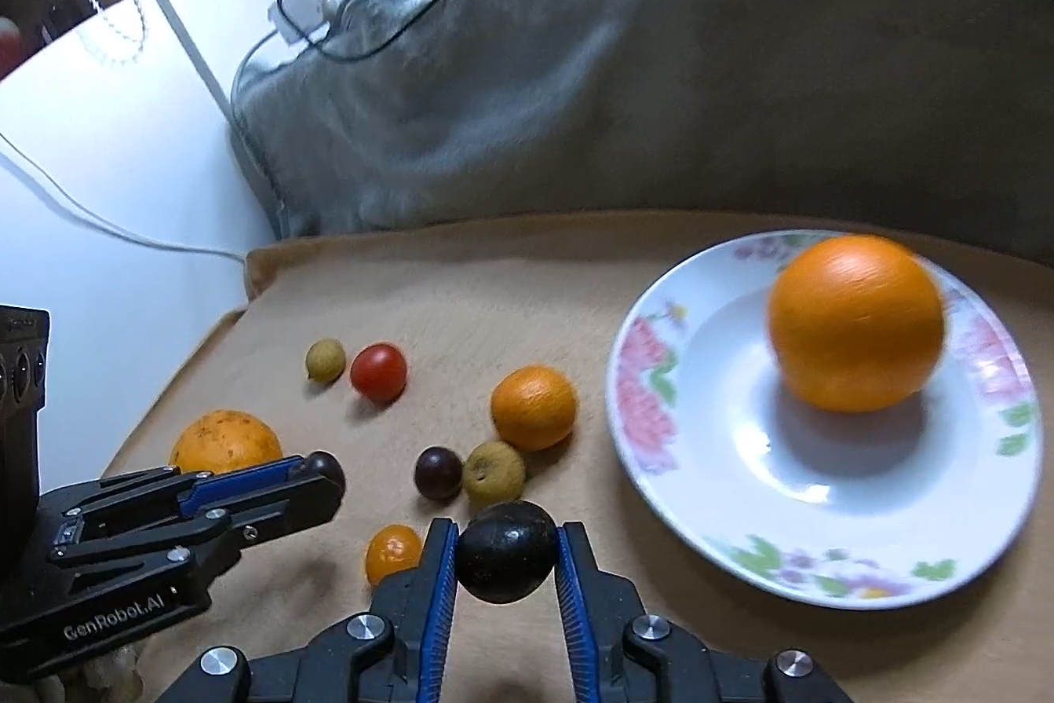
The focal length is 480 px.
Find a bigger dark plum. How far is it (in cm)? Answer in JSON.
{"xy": [505, 551], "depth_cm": 10.8}
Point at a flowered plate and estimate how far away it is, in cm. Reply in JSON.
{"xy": [662, 397], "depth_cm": 17.6}
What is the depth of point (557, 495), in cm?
19.0
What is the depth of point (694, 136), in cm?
20.3
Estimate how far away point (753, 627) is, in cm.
12.7
